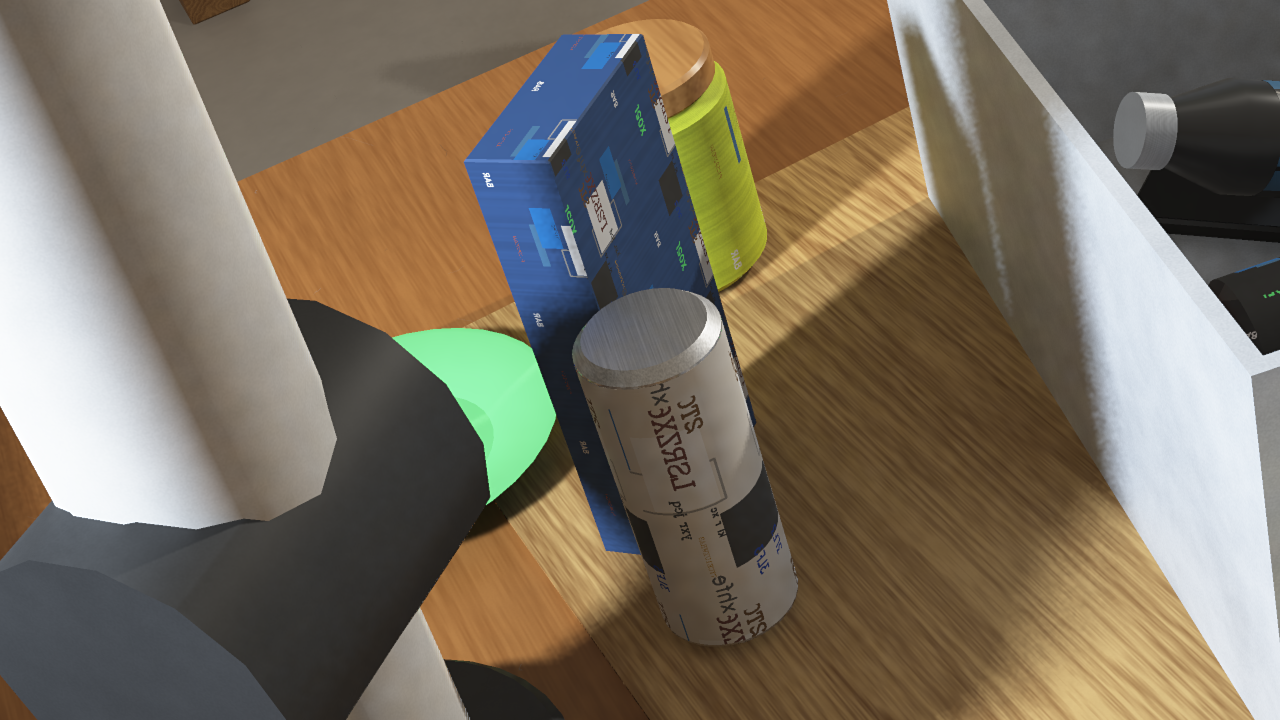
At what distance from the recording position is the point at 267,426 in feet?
1.933

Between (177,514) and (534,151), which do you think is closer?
(177,514)

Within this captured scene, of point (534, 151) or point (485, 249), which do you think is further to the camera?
point (485, 249)

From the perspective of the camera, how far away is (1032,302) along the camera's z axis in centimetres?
82.8

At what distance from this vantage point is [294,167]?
1163mm

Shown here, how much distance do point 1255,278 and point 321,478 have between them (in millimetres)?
362

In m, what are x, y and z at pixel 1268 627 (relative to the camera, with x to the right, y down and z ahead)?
(0.191, 0.081, 0.642)

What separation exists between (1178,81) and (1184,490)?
33.2 centimetres

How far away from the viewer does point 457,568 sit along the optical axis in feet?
2.833

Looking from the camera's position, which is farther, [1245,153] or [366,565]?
[1245,153]

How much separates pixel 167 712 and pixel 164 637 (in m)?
0.038

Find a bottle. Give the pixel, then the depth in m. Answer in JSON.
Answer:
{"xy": [1206, 135], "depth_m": 0.820}

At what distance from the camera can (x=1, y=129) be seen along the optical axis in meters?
0.510

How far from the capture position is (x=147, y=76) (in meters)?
0.532

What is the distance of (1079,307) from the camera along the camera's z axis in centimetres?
75.0

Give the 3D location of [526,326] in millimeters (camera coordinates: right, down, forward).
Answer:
(-42, -12, 776)

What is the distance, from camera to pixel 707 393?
2.352ft

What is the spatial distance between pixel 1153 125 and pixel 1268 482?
0.254 metres
